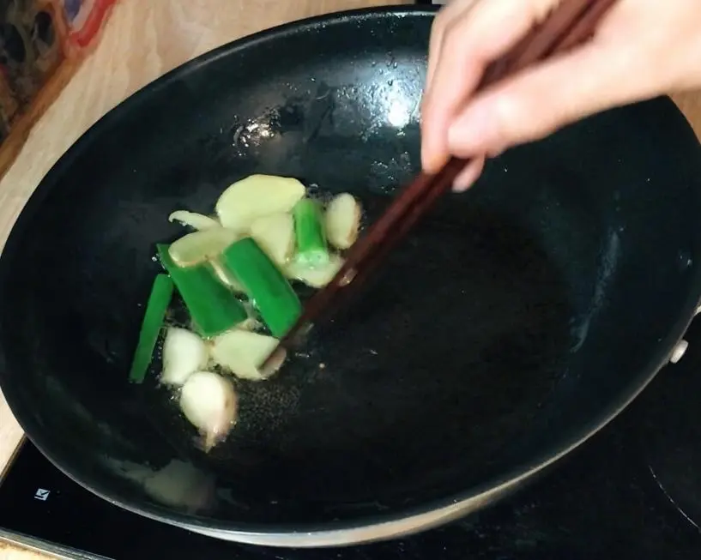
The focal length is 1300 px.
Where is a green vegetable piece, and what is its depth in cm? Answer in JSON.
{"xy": [151, 327], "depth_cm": 48.3}
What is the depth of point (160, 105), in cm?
50.2
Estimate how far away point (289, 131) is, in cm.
52.5
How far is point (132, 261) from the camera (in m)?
0.50
